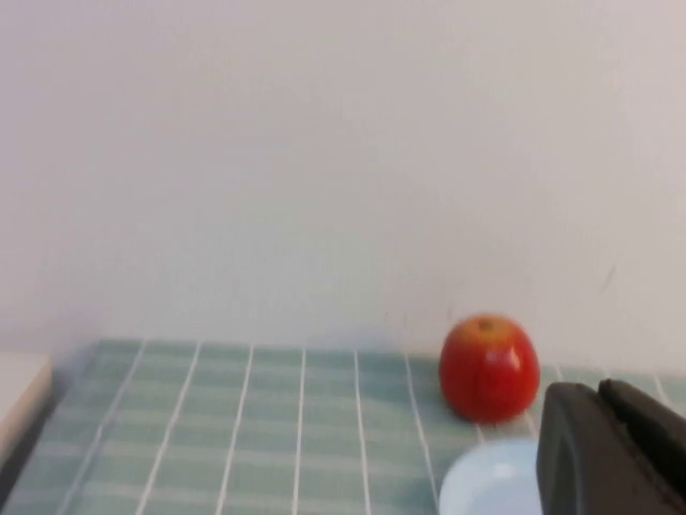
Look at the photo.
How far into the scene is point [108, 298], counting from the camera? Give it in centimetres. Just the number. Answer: 61.0
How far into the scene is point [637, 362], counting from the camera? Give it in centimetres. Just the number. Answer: 65.9
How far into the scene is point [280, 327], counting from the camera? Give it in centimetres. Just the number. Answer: 63.0
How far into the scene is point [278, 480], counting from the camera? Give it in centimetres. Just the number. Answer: 47.1
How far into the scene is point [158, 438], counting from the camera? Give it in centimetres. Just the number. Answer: 50.6
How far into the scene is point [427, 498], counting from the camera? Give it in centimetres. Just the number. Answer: 46.6
